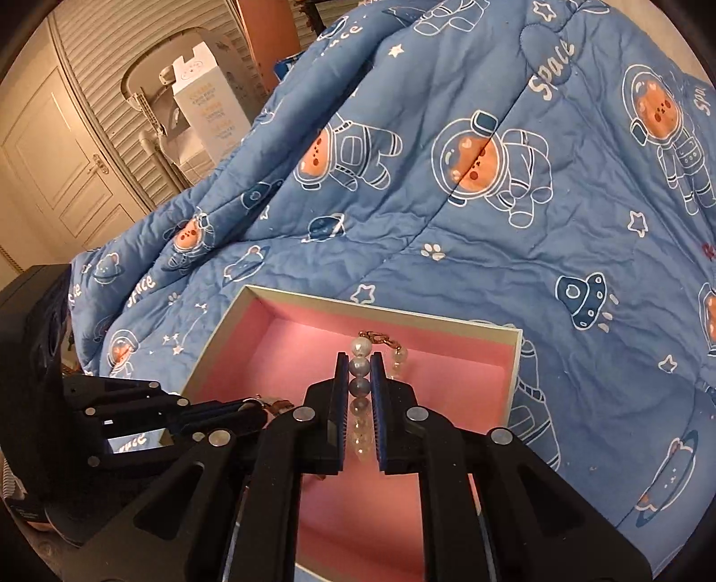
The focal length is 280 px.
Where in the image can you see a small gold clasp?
[378, 337]

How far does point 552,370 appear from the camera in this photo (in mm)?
141

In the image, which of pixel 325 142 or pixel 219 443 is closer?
pixel 219 443

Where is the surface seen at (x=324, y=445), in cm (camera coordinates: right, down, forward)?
(-0.9, 4.4, 6.8)

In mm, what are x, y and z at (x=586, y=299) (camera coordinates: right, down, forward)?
(174, 8, 156)

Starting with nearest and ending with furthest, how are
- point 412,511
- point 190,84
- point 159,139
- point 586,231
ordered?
point 412,511 < point 586,231 < point 190,84 < point 159,139

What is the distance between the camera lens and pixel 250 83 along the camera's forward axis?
1.564 ft

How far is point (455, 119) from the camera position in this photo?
0.178 metres

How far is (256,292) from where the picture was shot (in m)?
0.212

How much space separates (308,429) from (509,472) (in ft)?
0.188

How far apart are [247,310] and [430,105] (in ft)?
0.733

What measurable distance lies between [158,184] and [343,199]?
4.454 feet

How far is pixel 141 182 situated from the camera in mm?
1033

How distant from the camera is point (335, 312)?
0.181 m

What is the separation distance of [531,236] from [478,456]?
18.8cm

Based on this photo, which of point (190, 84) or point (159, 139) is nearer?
point (190, 84)

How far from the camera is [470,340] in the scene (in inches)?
5.64

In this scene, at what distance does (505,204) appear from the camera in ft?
0.625
